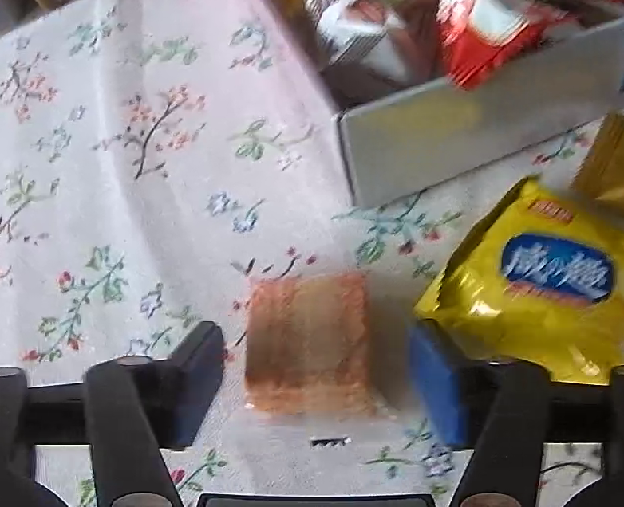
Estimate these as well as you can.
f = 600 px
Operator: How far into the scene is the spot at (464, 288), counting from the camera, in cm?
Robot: 16 centimeters or so.
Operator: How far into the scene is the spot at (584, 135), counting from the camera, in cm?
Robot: 21 centimeters or so.
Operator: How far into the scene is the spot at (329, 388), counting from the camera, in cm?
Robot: 14 centimeters or so.
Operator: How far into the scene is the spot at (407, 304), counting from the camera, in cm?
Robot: 19 centimeters or so.
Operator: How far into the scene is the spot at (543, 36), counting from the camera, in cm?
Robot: 17 centimeters or so.
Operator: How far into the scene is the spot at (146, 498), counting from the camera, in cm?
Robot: 7 centimeters or so.
